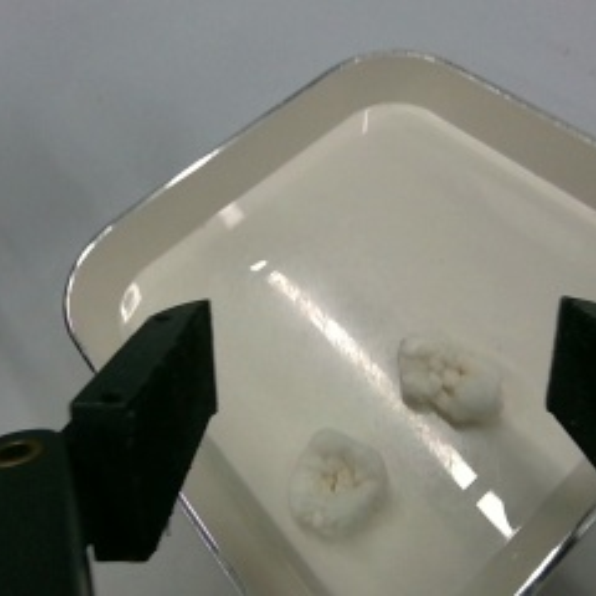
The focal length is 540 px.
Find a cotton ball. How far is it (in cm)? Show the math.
Position in the image: (338, 478)
Opposite edges: (315, 530), (358, 443)
Apparent size = √((358 - 315)² + (530 - 443)²) = 97 px
Real size ≈ 2.2 cm
Depth = focal length · real size / apparent size = 540 · 2.2 / 97 = 12.2 cm
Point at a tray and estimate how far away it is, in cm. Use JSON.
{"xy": [408, 207], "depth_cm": 17.7}
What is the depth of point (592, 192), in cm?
16.3
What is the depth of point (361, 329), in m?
0.156
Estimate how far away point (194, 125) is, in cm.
21.7
